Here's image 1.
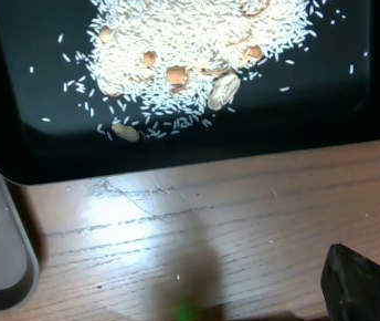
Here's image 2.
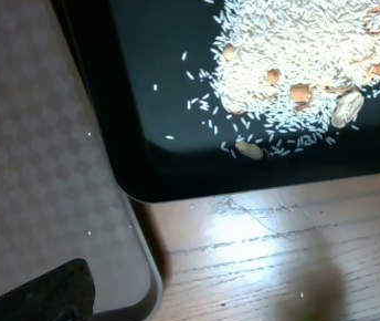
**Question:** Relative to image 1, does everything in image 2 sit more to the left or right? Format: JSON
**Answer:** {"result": "right"}

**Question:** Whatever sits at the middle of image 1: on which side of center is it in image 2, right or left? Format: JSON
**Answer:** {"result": "right"}

